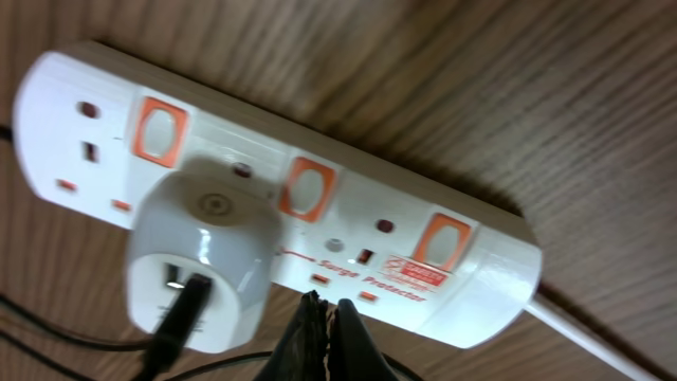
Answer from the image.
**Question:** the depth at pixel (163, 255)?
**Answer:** 10 cm

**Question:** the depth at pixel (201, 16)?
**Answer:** 12 cm

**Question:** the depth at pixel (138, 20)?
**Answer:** 12 cm

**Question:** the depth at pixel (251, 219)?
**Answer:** 10 cm

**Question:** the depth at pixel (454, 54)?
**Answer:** 11 cm

